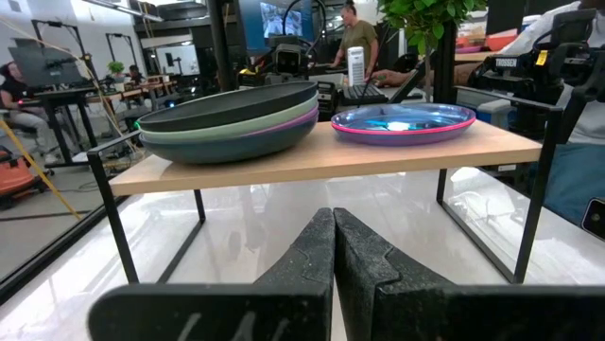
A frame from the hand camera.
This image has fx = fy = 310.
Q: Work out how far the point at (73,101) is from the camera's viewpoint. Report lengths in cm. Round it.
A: About 356 centimeters.
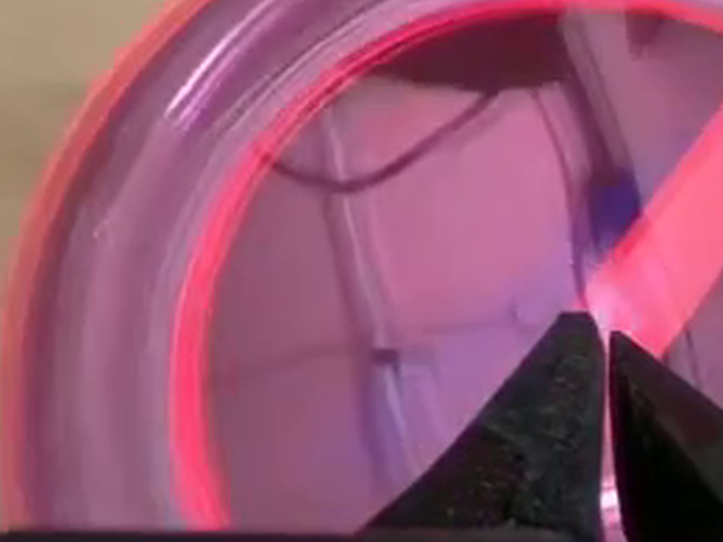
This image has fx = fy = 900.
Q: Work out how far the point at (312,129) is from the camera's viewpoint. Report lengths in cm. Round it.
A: About 14 centimeters.
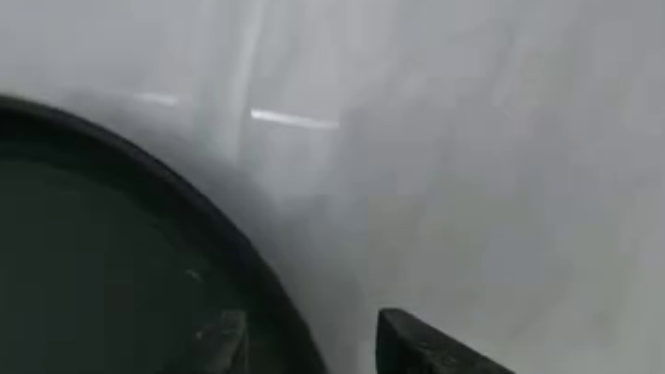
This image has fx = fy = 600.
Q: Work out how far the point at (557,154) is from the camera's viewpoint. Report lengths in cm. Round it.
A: About 16 centimeters.
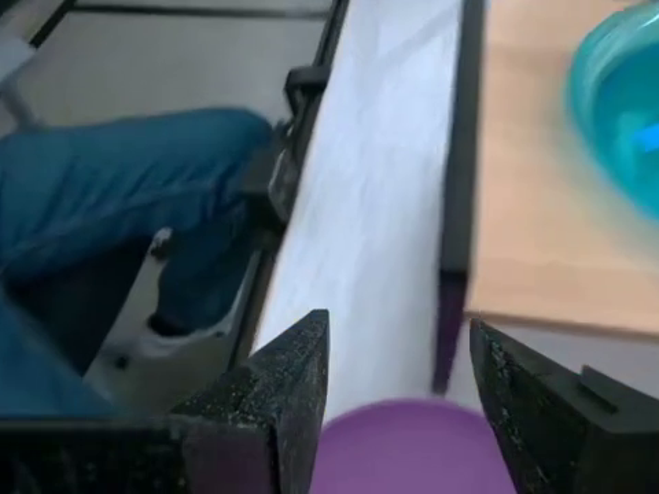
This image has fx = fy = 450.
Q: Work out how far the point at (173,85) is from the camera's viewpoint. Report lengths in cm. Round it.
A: About 166 centimeters.
